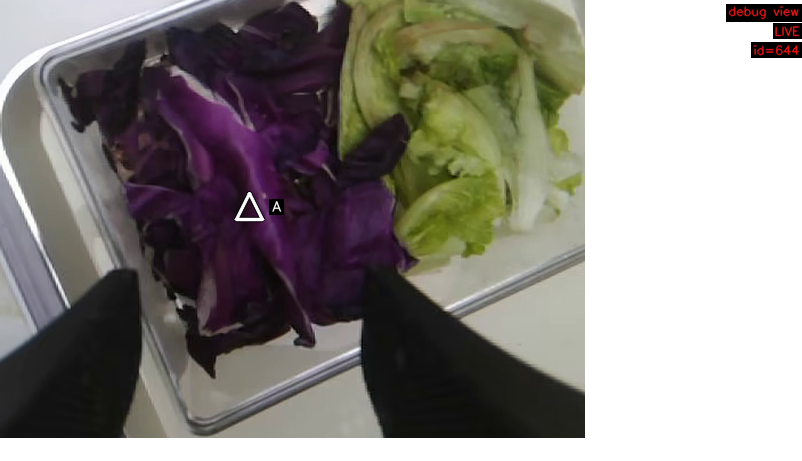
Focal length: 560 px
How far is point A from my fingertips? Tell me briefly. About 7.6cm.
